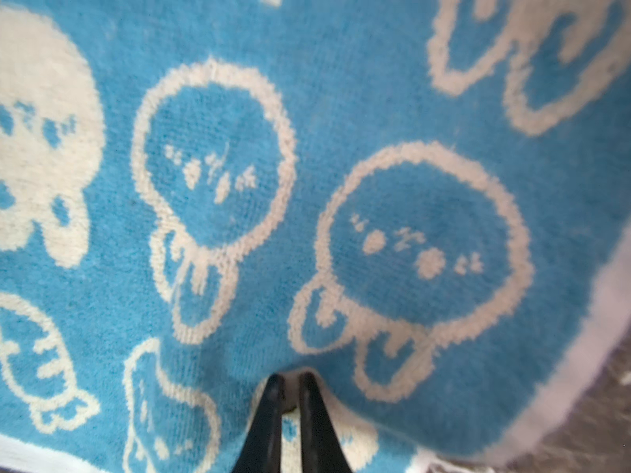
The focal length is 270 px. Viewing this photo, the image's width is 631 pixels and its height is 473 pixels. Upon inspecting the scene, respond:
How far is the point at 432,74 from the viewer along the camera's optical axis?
7.1 cm

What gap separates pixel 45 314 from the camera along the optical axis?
0.084 metres

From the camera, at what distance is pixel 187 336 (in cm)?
8.1

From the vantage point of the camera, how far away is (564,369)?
9.4cm

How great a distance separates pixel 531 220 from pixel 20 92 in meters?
0.148

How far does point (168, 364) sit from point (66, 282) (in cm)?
4.3

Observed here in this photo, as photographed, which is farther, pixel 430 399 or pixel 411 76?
pixel 430 399

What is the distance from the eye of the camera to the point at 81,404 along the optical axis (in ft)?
0.310

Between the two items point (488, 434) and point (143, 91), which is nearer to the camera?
point (143, 91)

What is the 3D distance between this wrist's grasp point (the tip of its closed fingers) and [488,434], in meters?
0.072

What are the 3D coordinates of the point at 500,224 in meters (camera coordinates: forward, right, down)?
(0.082, 0.053, -0.003)

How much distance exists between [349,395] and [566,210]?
0.082 metres

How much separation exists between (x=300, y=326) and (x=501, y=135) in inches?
2.99

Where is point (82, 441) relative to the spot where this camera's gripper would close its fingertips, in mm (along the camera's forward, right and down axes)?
(6, -86, 28)

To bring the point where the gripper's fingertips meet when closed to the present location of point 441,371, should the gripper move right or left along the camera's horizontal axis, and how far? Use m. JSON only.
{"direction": "right", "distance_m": 0.051}

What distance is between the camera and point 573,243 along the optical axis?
8.4 cm

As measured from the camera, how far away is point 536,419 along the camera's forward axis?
0.097 meters

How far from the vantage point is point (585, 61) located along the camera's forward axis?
0.071 m

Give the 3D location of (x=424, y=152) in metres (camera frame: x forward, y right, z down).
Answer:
(0.075, 0.029, -0.021)

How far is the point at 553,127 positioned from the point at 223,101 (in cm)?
8.7

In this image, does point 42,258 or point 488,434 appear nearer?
point 42,258

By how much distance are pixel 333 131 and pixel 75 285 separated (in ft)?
0.311

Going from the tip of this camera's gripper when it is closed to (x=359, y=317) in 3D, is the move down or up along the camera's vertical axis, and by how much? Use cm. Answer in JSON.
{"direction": "up", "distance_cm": 2.6}

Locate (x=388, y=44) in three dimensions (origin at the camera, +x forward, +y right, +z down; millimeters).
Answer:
(68, 17, -44)

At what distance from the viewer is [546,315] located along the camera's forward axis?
0.091 meters
